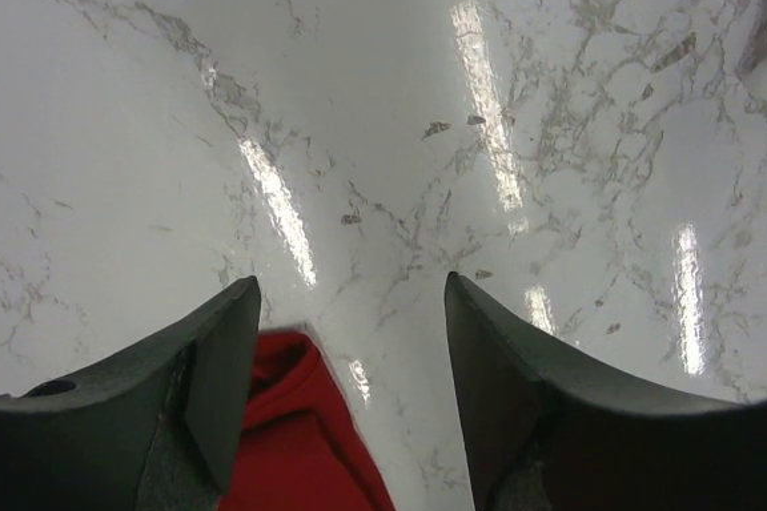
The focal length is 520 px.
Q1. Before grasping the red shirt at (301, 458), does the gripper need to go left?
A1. Yes.

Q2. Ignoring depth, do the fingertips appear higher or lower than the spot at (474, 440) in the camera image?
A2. Higher.

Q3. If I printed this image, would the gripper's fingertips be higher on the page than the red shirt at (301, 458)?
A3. Yes.

